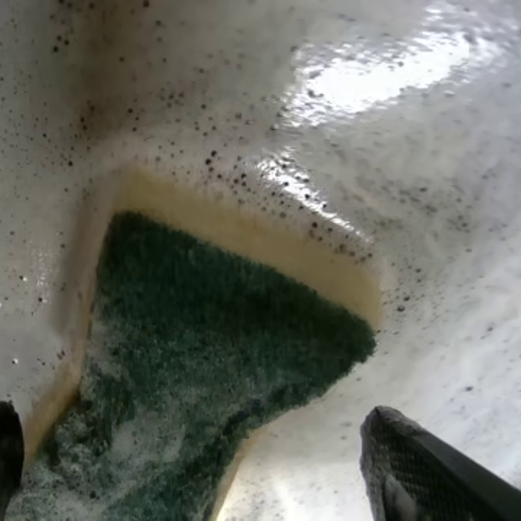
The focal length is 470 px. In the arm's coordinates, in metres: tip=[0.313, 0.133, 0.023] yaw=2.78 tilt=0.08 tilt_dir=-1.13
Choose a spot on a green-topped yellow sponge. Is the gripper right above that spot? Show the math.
Green-topped yellow sponge: pixel (220, 348)
Spot straight below the gripper: (190, 400)
Error right in the picture ≈ 0.006 m
Error up in the picture ≈ 0.012 m
Picture right, in the arm's axes = (cos(yaw), sin(yaw)) = (cos(2.78), sin(2.78)) = (-0.935, 0.354)
Picture up, in the arm's axes = (-sin(yaw), cos(yaw)) = (-0.354, -0.935)
Move = error right × picture right + error up × picture up = 0.006 × (-0.935, 0.354) + 0.012 × (-0.354, -0.935) = (-0.010, -0.009) m
Goal = tip + move = (0.313, 0.133) + (-0.010, -0.009) = (0.303, 0.124) m
Distance to move = √((-0.010)² + (-0.009)²) = 0.013 m
Lined up (within 0.02 m)? 0.013 < 0.02, so yes
